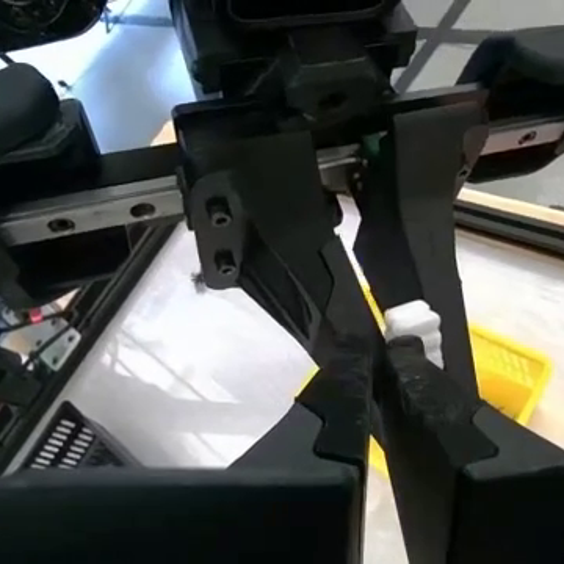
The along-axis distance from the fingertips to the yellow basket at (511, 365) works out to 210 mm.
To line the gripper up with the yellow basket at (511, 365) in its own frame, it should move 108 mm right and 122 mm down.
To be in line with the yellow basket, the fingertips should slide 108 mm right.
